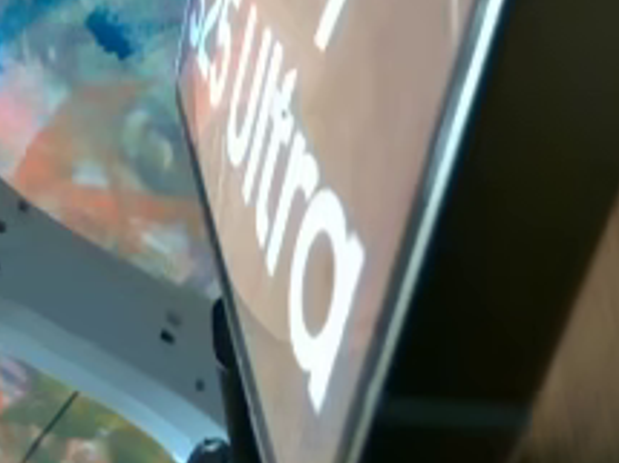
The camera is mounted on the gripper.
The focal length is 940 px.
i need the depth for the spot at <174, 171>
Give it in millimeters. 1114 mm
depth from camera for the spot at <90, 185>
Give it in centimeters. 113.0 cm
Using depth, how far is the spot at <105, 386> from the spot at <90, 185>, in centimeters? 73.0 cm
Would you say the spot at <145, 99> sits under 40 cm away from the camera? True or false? false
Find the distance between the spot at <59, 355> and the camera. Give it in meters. 0.419 m
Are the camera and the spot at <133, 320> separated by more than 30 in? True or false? false
